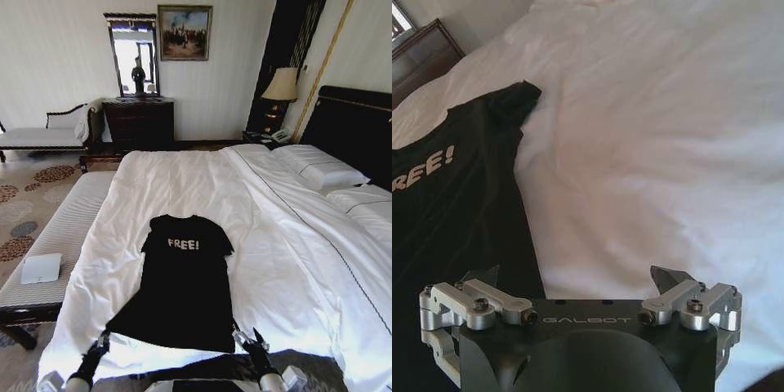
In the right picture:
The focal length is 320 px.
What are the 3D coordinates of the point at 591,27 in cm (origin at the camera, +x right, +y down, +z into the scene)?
(0.6, -31.8, 60.4)

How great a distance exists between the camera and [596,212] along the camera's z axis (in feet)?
0.961

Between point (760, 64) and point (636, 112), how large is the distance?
0.385 ft

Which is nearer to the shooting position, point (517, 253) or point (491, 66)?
point (517, 253)

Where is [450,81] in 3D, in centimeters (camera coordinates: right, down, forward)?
(-50.5, -42.2, 113.4)

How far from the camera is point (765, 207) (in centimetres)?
23.9

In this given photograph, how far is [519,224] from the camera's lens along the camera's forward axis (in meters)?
0.304

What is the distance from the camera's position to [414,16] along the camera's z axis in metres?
2.915

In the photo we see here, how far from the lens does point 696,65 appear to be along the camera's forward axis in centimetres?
34.5

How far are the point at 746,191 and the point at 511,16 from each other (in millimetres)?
3567

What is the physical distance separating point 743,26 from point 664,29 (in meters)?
0.117

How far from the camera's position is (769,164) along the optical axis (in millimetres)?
250

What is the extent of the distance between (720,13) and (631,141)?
0.210m

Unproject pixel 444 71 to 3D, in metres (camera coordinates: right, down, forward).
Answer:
(-1.306, -1.139, 2.811)

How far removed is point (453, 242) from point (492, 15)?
346.9cm

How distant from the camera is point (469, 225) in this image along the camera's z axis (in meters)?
0.329

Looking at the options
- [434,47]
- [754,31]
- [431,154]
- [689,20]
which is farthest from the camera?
[434,47]

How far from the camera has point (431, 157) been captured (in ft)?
1.794

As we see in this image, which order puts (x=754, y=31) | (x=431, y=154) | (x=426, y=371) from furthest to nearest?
1. (x=431, y=154)
2. (x=754, y=31)
3. (x=426, y=371)

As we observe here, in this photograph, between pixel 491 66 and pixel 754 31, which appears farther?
pixel 491 66

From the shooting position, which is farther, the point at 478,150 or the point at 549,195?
the point at 478,150

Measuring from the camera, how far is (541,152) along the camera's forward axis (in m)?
0.387

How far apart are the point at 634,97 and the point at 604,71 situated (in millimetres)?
101
